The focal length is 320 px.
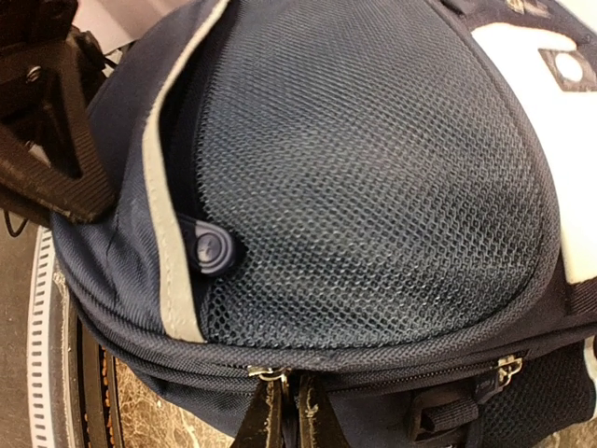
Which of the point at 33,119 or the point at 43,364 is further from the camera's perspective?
the point at 43,364

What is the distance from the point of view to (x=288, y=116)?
0.095 m

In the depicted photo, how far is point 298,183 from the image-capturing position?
8.7cm

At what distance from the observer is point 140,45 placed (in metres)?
0.144

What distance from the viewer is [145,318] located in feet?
0.271

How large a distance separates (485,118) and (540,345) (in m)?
0.080

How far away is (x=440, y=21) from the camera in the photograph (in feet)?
0.308

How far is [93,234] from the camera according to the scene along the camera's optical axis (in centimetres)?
9.4

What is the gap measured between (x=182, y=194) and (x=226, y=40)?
0.073m

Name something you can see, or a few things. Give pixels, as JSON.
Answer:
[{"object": "mesh pocket", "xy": [372, 177]}]

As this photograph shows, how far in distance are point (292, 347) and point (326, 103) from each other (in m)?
0.071

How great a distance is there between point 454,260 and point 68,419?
323mm

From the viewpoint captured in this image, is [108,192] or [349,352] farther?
[108,192]

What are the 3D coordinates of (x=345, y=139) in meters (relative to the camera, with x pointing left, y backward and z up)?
(-0.016, -0.088, 0.024)

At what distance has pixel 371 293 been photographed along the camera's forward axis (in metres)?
0.077

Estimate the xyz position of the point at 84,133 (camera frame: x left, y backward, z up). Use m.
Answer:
(0.076, -0.098, 0.034)

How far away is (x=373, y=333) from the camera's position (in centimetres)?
7.4
